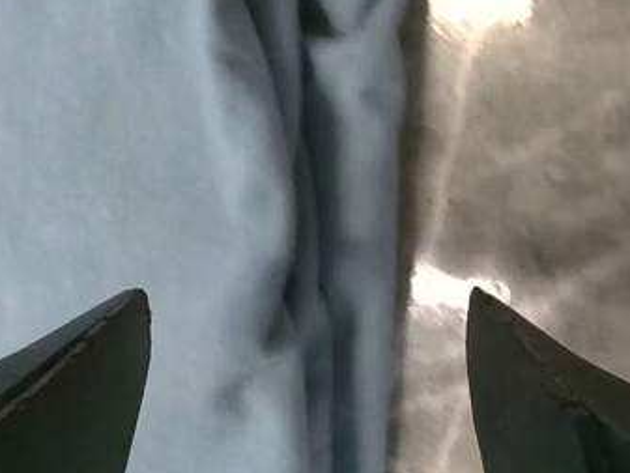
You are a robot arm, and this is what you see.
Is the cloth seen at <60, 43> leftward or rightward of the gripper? Left.
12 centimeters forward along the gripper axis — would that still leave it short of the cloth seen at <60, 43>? Nope.
